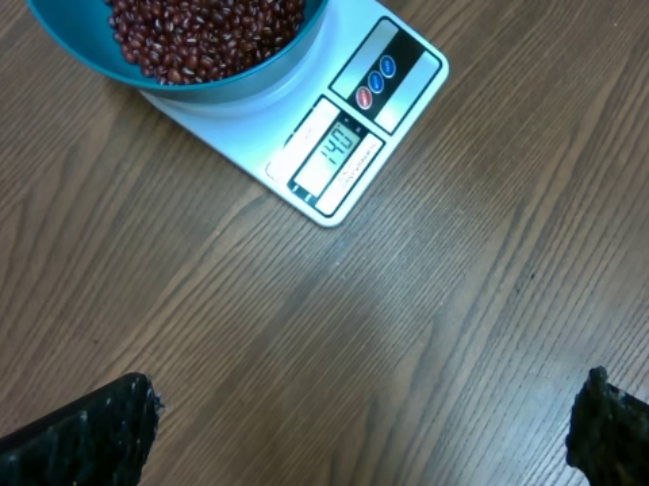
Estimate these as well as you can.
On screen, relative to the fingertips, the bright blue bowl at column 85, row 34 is higher.
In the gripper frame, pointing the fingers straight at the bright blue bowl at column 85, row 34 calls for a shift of 16.0 cm left and 7.1 cm up.
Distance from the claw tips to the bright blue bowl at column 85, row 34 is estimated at 26.6 cm.
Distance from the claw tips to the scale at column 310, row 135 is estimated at 23.5 cm.
